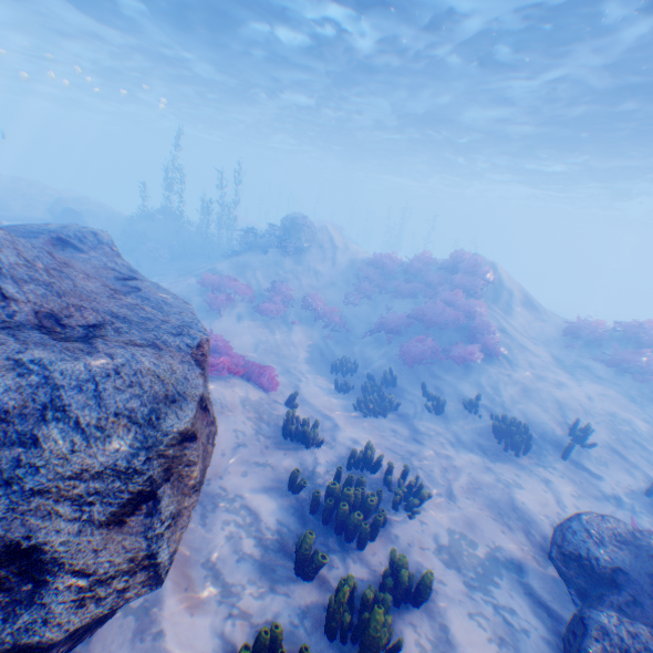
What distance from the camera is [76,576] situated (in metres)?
2.60

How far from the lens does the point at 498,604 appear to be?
514cm

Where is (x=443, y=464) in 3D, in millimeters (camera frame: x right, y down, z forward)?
(2891, 3422, 8726)

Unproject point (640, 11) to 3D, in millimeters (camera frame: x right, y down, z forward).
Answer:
(9818, -9842, 11347)

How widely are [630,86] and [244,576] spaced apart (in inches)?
900

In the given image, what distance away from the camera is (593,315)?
4287 centimetres

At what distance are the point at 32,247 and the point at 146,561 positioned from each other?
16.2 ft

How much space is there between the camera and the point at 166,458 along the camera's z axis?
339cm

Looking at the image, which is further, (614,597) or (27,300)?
(614,597)

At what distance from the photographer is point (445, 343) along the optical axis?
1445 centimetres

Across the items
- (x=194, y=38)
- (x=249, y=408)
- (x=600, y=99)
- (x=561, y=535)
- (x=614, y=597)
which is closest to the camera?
(x=614, y=597)

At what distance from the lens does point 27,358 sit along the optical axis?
3208 mm

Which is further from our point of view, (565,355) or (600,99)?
(600,99)

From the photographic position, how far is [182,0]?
16.2m

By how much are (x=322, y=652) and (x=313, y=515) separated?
7.90ft

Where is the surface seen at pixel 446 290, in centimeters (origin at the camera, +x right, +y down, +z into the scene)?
(587, -174, 1739)

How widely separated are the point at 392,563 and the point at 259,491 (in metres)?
2.64

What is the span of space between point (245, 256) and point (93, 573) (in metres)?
18.8

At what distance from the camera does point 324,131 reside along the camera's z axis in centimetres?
3501

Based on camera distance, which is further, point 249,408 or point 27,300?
point 249,408

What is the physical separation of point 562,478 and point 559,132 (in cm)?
2301

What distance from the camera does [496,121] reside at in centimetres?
2310

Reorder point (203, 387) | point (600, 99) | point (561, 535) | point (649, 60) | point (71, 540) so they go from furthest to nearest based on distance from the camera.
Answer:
point (600, 99)
point (649, 60)
point (561, 535)
point (203, 387)
point (71, 540)
